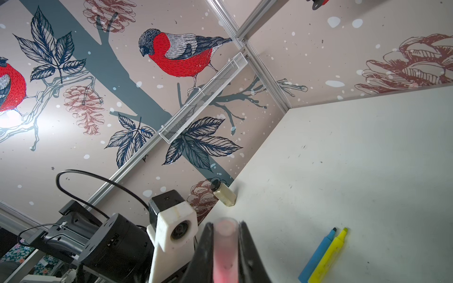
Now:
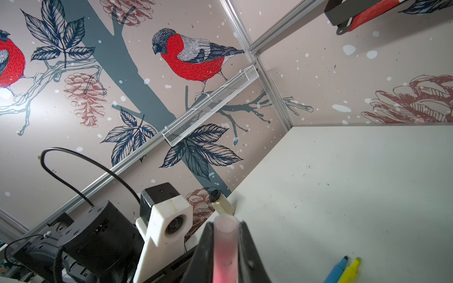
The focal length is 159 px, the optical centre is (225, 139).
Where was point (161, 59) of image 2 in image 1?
[150, 60]
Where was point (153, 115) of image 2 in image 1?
[150, 116]
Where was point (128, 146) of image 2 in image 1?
[130, 148]
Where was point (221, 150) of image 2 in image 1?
[220, 141]
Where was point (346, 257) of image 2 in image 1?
[335, 229]
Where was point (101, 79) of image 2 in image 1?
[96, 89]
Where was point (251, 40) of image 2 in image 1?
[237, 26]
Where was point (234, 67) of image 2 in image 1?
[223, 56]
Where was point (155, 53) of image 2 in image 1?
[143, 55]
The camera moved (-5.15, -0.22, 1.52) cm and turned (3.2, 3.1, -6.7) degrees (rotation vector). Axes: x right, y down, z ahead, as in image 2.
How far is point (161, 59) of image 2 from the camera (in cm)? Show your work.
Same point in image 1: (150, 60)
Lens distortion: small, but non-square pixels can throw off triangulation
Depth ~ 61.8 cm
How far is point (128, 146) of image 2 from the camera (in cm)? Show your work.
Same point in image 1: (130, 148)
Lens distortion: small
Corrected for the turn = (130, 148) rotated by (-3.2, -3.1, 6.7) degrees = (117, 145)
Parallax in x = 117 - 128 = -11 px
Pixels from centre = 117 - 225 = -108 px
Depth = (focal length * move right - pixels from centre * move ahead) / parallax = (159 * (-5.15) - (-108) * 1.52) / (-11) = (-818.85 - (-164.16)) / (-11) = -654.69 / (-11) = 59.5 cm
